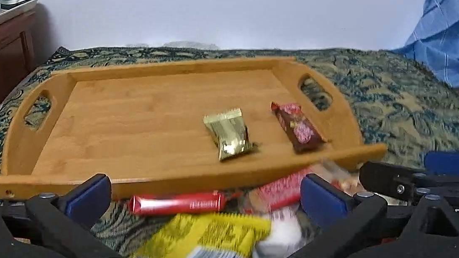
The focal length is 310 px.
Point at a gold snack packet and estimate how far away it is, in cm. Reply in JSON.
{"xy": [229, 132], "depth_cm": 29.9}
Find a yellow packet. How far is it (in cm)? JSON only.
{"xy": [209, 235], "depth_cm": 18.5}
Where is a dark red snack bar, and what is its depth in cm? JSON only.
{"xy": [298, 127], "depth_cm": 30.0}
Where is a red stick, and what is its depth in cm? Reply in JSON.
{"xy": [178, 203], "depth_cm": 21.2}
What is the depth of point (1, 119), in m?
0.376
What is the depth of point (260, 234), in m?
0.186
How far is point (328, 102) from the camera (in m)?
0.402
